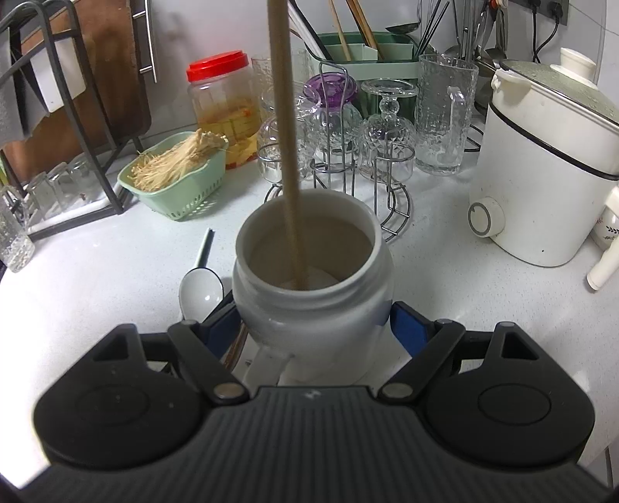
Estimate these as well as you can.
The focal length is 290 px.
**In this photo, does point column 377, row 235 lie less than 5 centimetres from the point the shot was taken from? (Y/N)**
N

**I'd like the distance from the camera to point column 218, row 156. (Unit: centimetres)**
31.7 centimetres

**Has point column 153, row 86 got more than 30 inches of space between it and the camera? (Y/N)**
N

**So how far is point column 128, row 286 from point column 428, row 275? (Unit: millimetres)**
314 millimetres

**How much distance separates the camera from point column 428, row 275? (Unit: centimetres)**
25.1 centimetres

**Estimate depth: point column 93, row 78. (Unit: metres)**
0.272 metres

